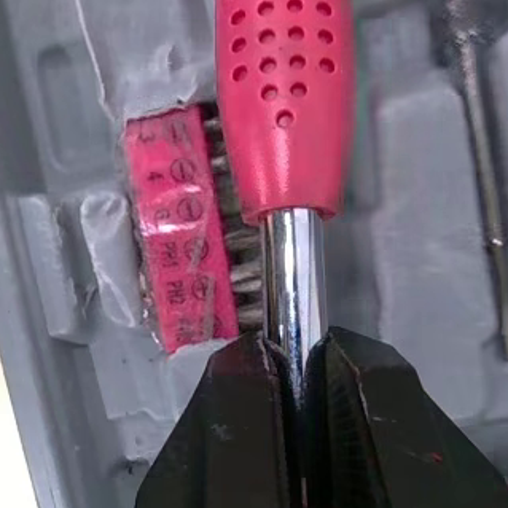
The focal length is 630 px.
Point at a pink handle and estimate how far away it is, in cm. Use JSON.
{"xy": [282, 24], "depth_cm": 9.7}
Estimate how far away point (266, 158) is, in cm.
9.7
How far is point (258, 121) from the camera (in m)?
0.10
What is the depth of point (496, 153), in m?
0.11
